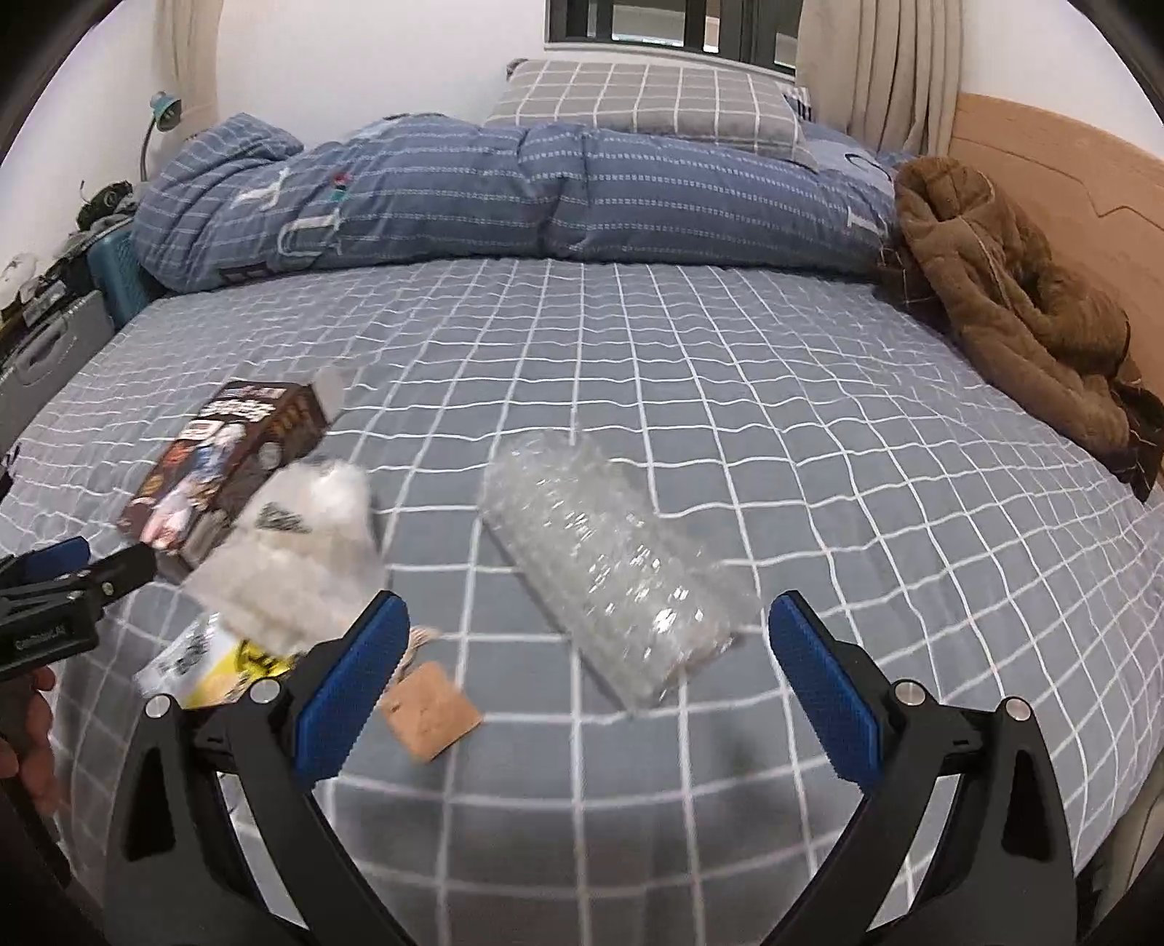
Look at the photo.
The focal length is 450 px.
Teleop here, how wide is the plastic bag at pixel column 644, row 602 so I can set the jaws? Give it in centimetres. Reply in plain English. -> Somewhere near 6 centimetres.
How much distance lies between the plastic bag at pixel column 644, row 602 and the pillow at pixel column 741, row 110, point to point? Give it in centimetres. Reply in plain English. -> 85 centimetres
i need the depth for the plastic bag at pixel column 644, row 602
Give it in centimetres. Reply in plain English. -> I'd say 16 centimetres.
